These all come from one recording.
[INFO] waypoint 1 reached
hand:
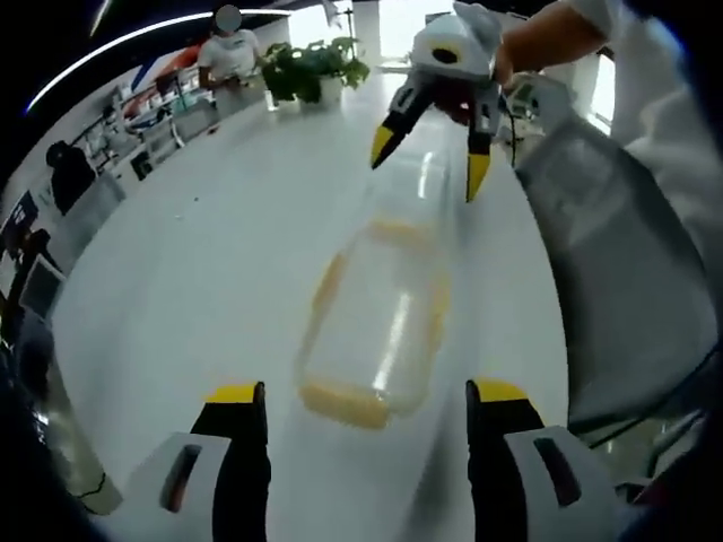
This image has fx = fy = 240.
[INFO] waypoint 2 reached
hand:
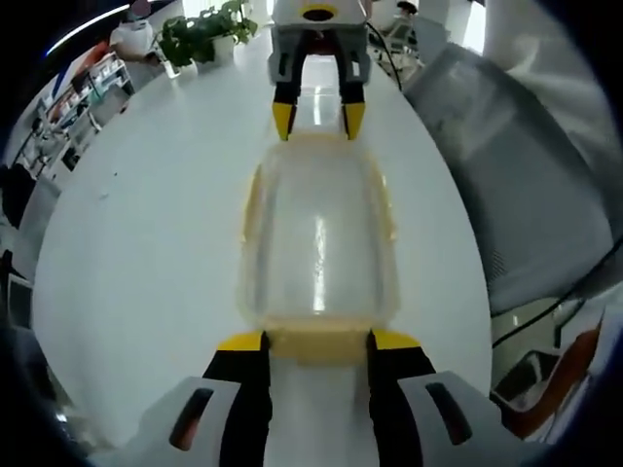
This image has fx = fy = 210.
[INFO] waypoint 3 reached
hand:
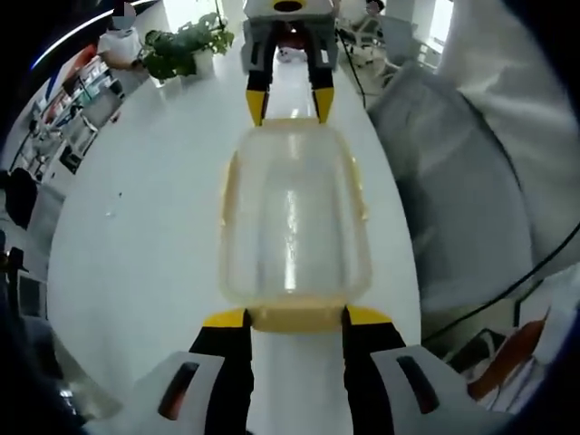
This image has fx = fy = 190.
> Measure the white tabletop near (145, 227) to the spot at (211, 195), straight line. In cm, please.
~14.8 centimeters
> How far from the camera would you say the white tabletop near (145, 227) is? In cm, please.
~27.3 centimeters
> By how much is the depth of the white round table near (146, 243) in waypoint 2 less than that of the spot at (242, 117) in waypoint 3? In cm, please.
19.5 centimeters
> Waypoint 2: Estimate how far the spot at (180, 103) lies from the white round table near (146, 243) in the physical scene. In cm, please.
~40.5 centimeters
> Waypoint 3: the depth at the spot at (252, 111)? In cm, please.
~18.0 centimeters
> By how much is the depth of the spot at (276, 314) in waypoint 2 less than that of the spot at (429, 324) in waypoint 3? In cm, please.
5.7 centimeters
